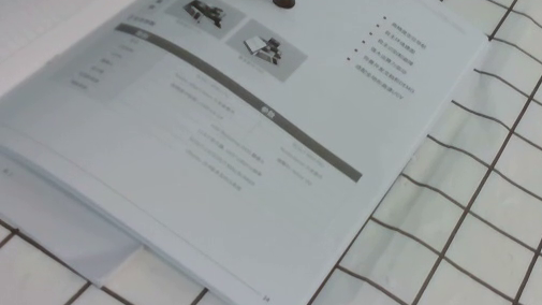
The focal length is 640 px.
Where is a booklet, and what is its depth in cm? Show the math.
Location: (237, 118)
Edge pixels: (126, 6), (385, 189)
Size in the image = sqrt((385 - 126)^2 + (189 - 6)^2) = 317 px
Actual size: about 19.6 cm
Distance from the camera = focal length * actual size / size in the image = 640 * 19.6 / 317 = 39.6 cm
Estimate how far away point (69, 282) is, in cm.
31.2
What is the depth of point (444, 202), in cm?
38.3
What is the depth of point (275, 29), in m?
0.414
